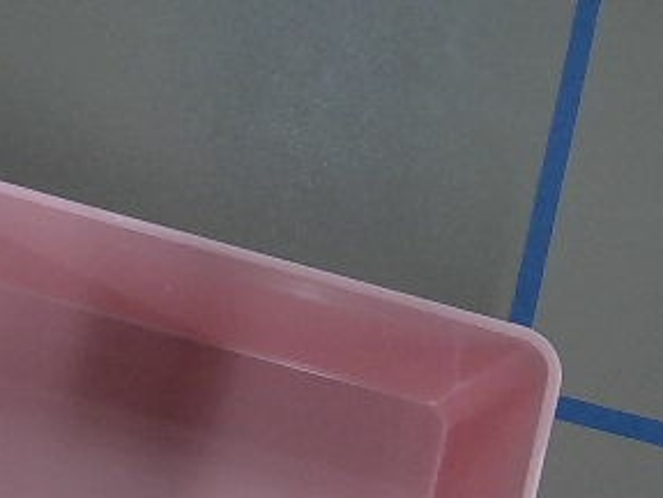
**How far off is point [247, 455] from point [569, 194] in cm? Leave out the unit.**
17.7

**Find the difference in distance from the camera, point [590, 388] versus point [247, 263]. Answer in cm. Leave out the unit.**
10.3

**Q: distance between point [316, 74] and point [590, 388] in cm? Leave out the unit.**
17.6

